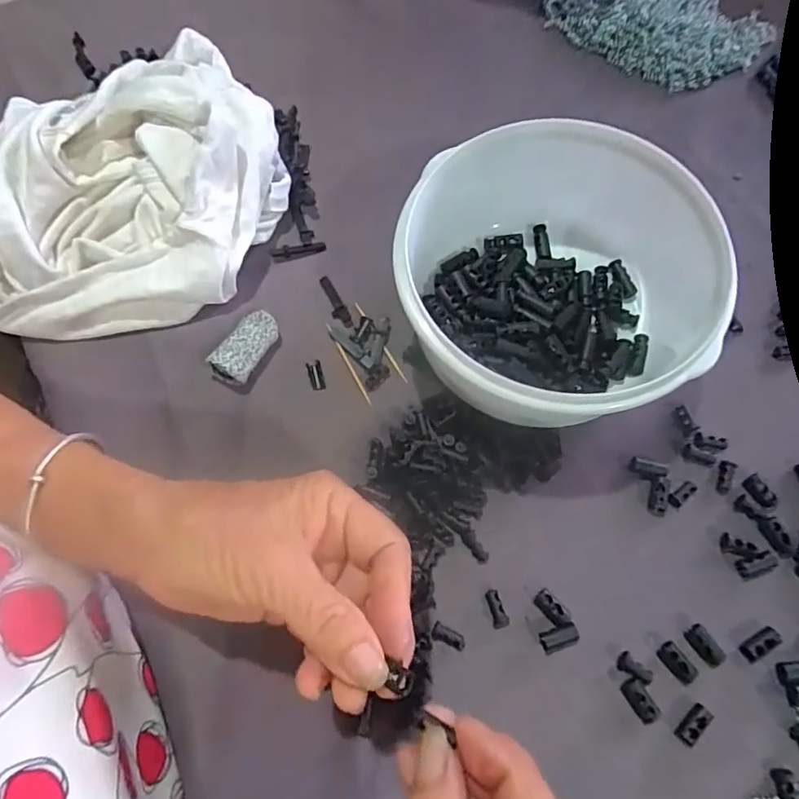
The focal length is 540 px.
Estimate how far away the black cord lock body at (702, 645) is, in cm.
27.0
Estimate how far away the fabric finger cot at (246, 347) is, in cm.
32.4
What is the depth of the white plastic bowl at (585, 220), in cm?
29.6
